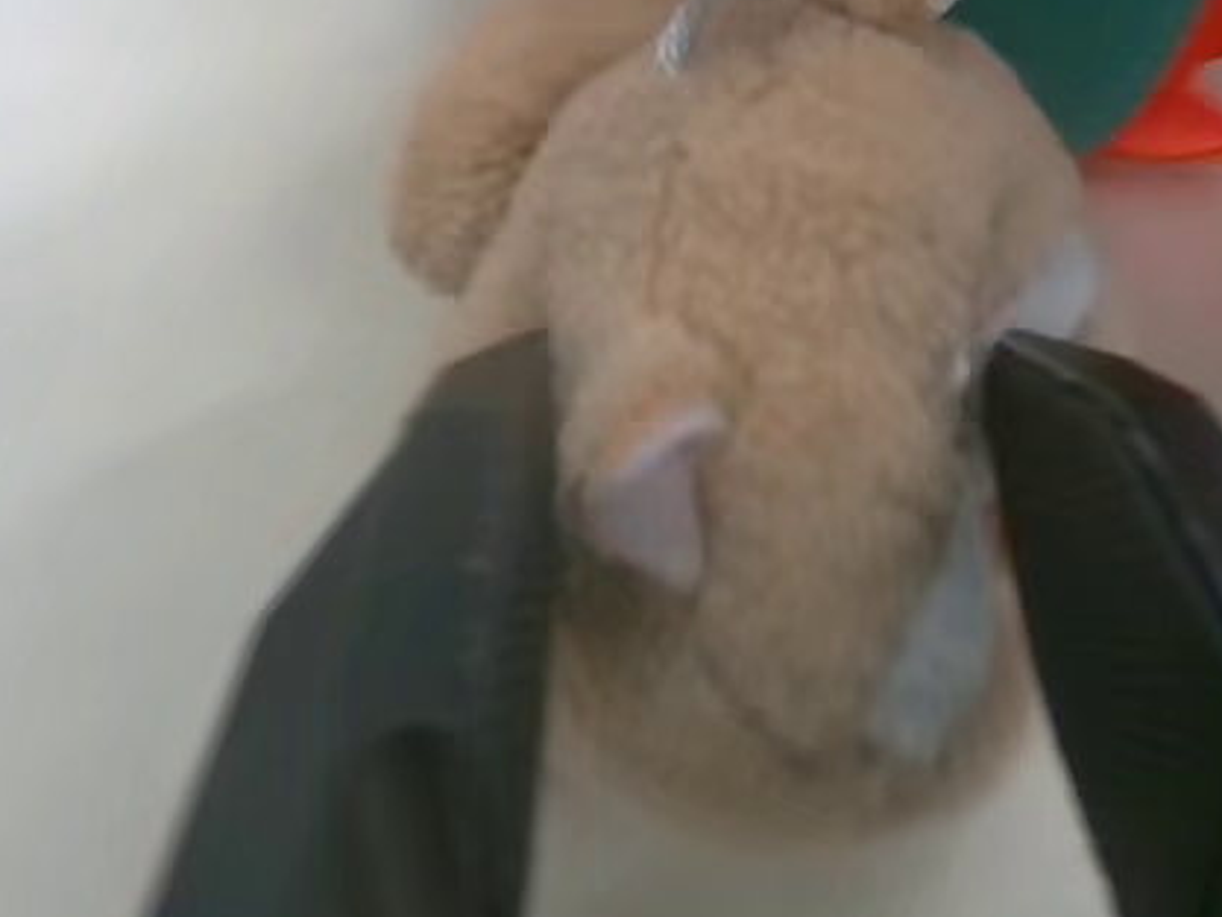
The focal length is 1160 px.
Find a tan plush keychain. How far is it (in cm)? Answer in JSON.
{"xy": [760, 370], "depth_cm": 8.4}
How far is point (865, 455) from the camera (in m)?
0.083
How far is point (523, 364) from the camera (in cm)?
8.6
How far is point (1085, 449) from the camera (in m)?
0.075
